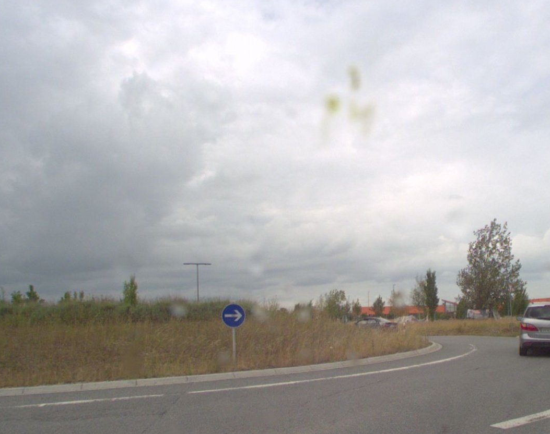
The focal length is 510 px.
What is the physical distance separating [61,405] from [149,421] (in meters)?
2.30

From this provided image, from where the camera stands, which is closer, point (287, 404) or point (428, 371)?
point (287, 404)

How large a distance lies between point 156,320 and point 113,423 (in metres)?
10.5

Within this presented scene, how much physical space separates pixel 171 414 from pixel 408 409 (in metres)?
3.36

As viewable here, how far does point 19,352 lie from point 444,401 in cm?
1133

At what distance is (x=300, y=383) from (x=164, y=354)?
5.29 metres

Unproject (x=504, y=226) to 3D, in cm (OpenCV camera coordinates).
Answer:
(2340, 83, 4946)

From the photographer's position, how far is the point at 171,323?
1654cm

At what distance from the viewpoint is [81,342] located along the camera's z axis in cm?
1452

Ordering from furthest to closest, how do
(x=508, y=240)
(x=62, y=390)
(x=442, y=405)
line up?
(x=508, y=240) > (x=62, y=390) > (x=442, y=405)

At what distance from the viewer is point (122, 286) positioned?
21527mm

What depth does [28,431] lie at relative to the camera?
651 cm

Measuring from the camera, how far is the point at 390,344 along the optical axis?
51.6 feet

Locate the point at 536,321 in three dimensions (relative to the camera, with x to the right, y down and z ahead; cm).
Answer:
(730, 283, 1305)

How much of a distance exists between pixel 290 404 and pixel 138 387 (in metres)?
3.83

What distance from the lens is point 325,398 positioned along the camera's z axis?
7.84 m

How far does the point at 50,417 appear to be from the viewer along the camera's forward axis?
7388 mm

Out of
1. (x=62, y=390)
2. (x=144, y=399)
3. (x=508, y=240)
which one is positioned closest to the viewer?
(x=144, y=399)

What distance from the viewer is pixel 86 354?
44.0ft

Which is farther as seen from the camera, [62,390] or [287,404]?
[62,390]

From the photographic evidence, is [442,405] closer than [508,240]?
Yes

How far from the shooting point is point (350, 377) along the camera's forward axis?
9965 millimetres

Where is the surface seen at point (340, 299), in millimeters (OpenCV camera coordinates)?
(10186, 12268, 75082)
